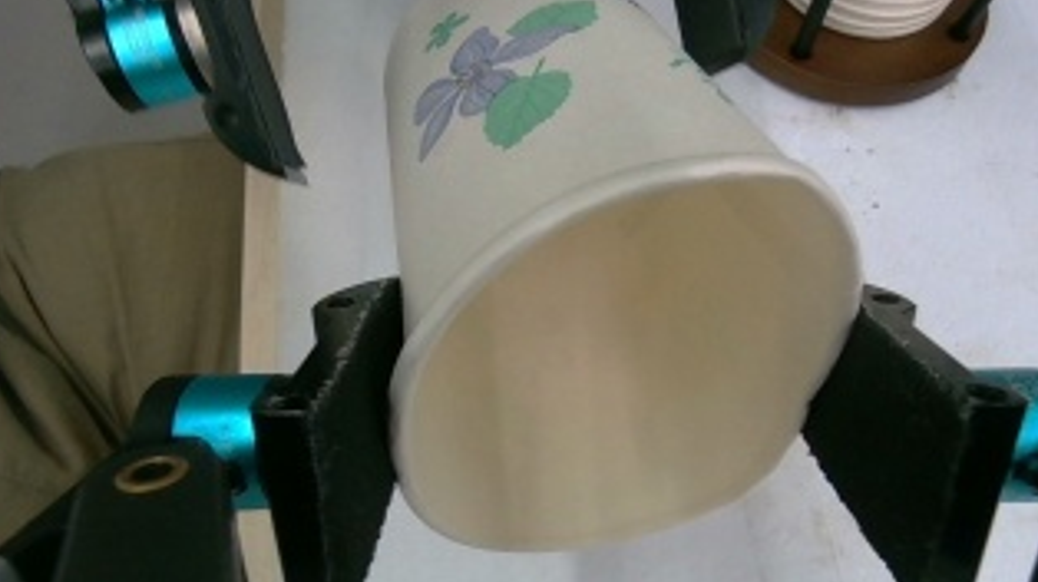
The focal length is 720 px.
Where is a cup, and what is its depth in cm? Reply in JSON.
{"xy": [642, 401], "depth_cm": 11.8}
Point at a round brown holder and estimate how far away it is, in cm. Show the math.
Position in the image: (857, 71)
Endpoints: (752, 64), (985, 32)
Size in the image = sqrt((985 - 752)**2 + (64 - 32)**2) = 235 px
Actual size ~ 9.2 cm
Depth = focal length * actual size / size in the image = 720 * 9.2 / 235 = 28.2 cm
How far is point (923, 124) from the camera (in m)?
0.274
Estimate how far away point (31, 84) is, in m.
1.099
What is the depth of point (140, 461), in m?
0.069
